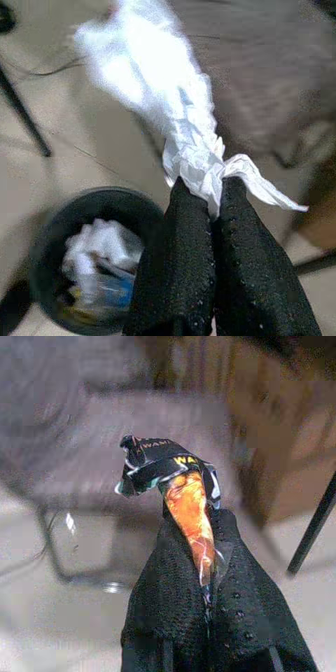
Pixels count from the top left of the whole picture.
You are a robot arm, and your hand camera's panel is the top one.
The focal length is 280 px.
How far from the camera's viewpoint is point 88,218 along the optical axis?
0.61 meters

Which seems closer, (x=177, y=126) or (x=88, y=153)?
(x=177, y=126)

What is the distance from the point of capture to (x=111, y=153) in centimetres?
85.4

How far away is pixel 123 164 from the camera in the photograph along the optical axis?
2.764 ft

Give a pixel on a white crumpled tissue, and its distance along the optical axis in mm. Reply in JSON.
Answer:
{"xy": [166, 90], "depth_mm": 110}

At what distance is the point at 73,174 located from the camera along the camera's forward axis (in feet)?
2.67

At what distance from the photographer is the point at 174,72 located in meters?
0.11

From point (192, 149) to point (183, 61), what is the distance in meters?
0.05

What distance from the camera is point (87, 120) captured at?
35.09 inches

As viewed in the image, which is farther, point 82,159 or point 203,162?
point 82,159

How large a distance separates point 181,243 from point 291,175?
2.934ft

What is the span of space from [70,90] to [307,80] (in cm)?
72.6

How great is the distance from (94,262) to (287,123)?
427mm

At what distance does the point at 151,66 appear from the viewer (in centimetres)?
11.7

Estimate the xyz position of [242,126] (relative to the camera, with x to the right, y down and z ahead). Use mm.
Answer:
(115, -64, 428)

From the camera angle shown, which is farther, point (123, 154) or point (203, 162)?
point (123, 154)

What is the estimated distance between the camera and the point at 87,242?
1.895ft

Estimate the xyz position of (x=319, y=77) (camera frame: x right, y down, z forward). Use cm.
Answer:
(26.8, -16.0, 48.0)
